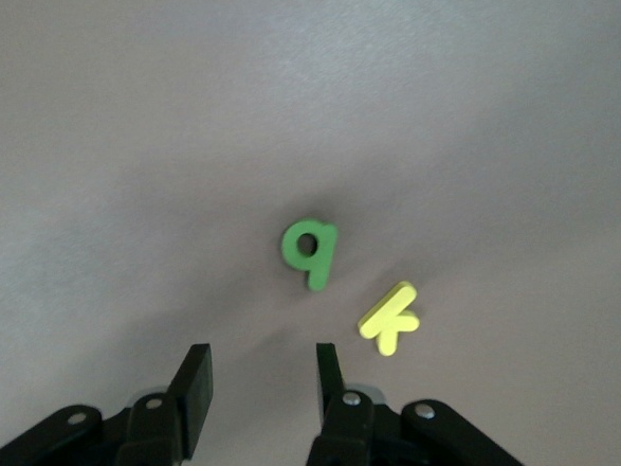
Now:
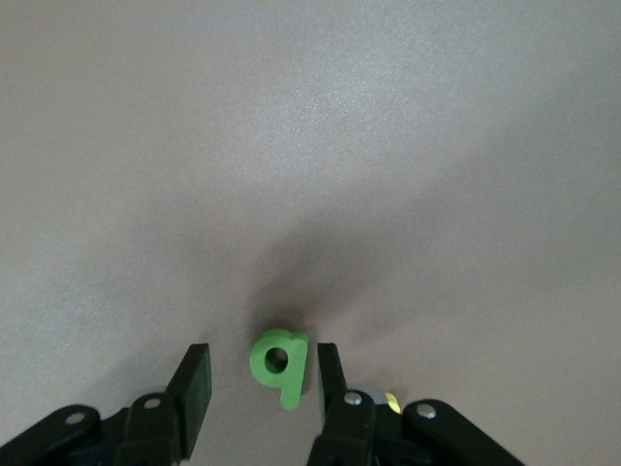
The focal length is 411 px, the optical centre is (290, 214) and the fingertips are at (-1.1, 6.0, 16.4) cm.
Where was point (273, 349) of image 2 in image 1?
[305, 235]
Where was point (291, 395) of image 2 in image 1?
[319, 277]
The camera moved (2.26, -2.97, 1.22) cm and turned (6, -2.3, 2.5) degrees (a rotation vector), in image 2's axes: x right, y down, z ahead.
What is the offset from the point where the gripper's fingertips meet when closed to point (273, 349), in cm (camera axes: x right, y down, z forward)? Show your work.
Same point in image 1: (305, 235)
Lens distortion: small
Without the rotation = (305, 235) rotated by (-6, 2.3, -2.5) degrees = (324, 278)
Shift in y = 278 - 349 = -71 px
Pixels from centre = 278 - 214 = 64 px
Depth = (focal length × move down - pixels from centre × move ahead) / shift = (411 × (-2.97) - 64 × 1.22) / (-71) = (-1220.67 - 78.08) / (-71) = -1298.75 / (-71) = 18.3 cm
Right of the camera = (x - centre x) × depth / focal length = (273 - 290) × 18.3 / 411 = -0.8 cm
Down from the camera = (y - centre y) × depth / focal length = (349 - 214) × 18.3 / 411 = 6.0 cm
Offset = (right, down, depth) - fingertips = (-0.8, 6.0, 18.3) - (-1.1, 6.0, 16.4) = (0.3, 0.0, 1.9) cm
Would the fingertips close on that exact spot? no
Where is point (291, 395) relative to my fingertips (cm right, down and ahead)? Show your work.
Same point in image 1: (319, 277)
Lens distortion: small
Without the rotation = (319, 277) rotated by (-6, 2.3, -2.5) degrees = (340, 321)
Shift in y = 321 - 395 = -74 px
Pixels from centre = 321 - 214 = 107 px
Depth = (focal length × move down - pixels from centre × move ahead) / shift = (411 × (-2.97) - 107 × 1.22) / (-74) = (-1220.67 - 130.54) / (-74) = -1351.21 / (-74) = 18.3 cm
Right of the camera = (x - centre x) × depth / focal length = (291 - 290) × 18.3 / 411 = 0.0 cm
Down from the camera = (y - centre y) × depth / focal length = (395 - 214) × 18.3 / 411 = 8.1 cm
Offset = (right, down, depth) - fingertips = (0.0, 8.1, 18.3) - (-1.1, 6.0, 16.4) = (1.1, 2.1, 1.9) cm
Would the fingertips close on that exact spot? no
